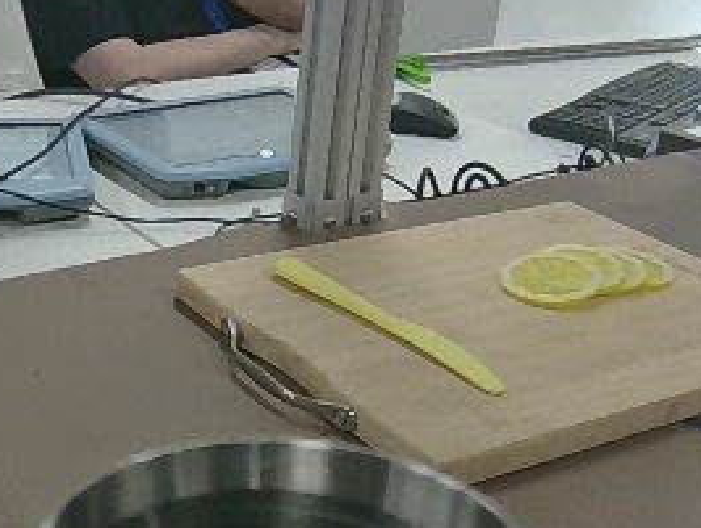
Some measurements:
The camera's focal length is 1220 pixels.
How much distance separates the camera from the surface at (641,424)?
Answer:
24.9 inches.
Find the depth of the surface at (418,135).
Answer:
57.0 inches.
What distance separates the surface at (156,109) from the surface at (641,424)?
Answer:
32.7 inches.
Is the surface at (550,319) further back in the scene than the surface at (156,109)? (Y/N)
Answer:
N.
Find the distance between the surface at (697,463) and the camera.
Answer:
24.4 inches.
